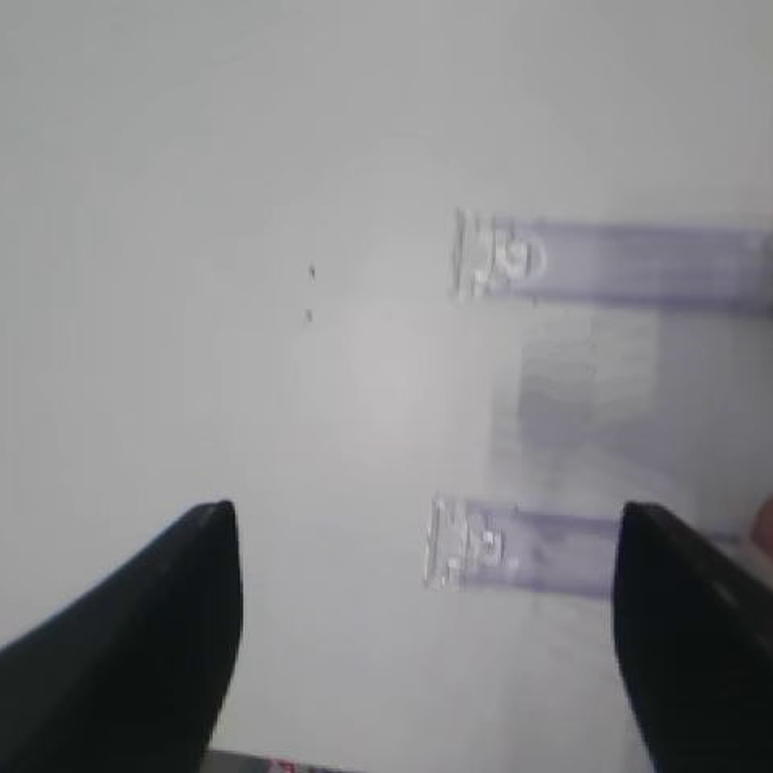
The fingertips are 0.219 meters off the table.
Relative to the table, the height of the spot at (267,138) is 0.000 meters.
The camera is 0.339 meters above the table.
